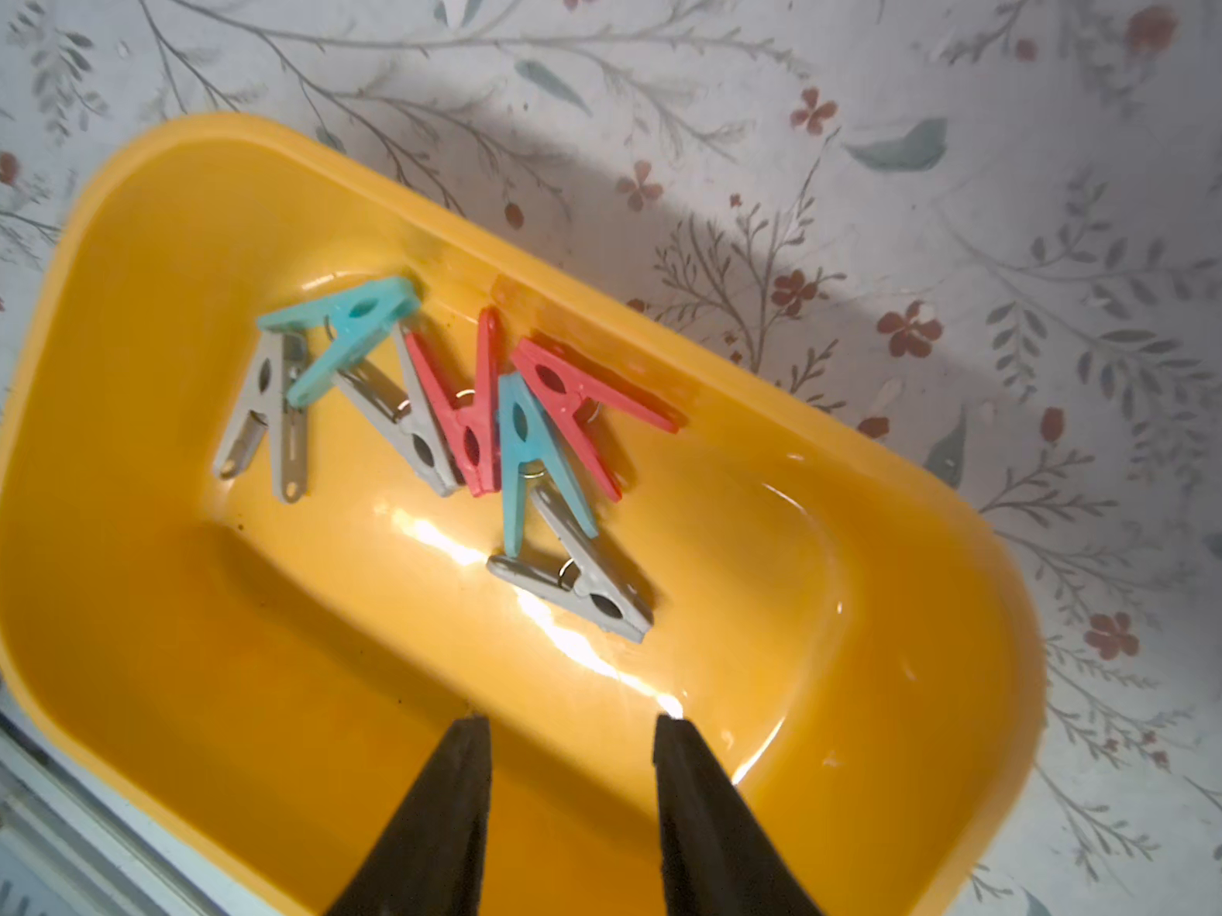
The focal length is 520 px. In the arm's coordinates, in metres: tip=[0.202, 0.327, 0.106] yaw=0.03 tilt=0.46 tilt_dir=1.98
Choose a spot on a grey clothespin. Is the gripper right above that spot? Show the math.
Grey clothespin: pixel (599, 598)
Spot straight below the gripper: (614, 616)
Offset right in the picture ≈ -0.005 m
Offset up in the picture ≈ 0.004 m
Picture right, in the arm's axes = (cos(yaw), sin(yaw)) = (cos(0.03), sin(0.03)) = (1.000, 0.030)
Picture up, in the arm's axes = (-sin(yaw), cos(yaw)) = (-0.030, 1.000)
Move = offset right · picture right + offset up · picture up = -0.005 · (1.000, 0.030) + 0.004 · (-0.030, 1.000) = (-0.005, 0.004) m
New position = tip + move = (0.202, 0.327) + (-0.005, 0.004) = (0.197, 0.331) m
Distance to move = √((-0.005)² + 0.004²) = 0.006 m
Lined up (within 0.02 m)? 0.006 < 0.02, so yes
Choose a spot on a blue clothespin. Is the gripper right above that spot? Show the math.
Blue clothespin: pixel (361, 311)
Spot straight below the gripper: (614, 616)
Offset right in the picture ≈ -0.085 m
Offset up in the picture ≈ 0.093 m
Picture right, in the arm's axes = (cos(yaw), sin(yaw)) = (cos(0.03), sin(0.03)) = (1.000, 0.030)
Picture up, in the arm's axes = (-sin(yaw), cos(yaw)) = (-0.030, 1.000)
Move = offset right · picture right + offset up · picture up = -0.085 · (1.000, 0.030) + 0.093 · (-0.030, 1.000) = (-0.088, 0.090) m
New position = tip + move = (0.202, 0.327) + (-0.088, 0.090) = (0.114, 0.417) m
Distance to move = √((-0.088)² + 0.090²) = 0.126 m
Lined up (within 0.02 m)? 0.126 ≥ 0.02, so no
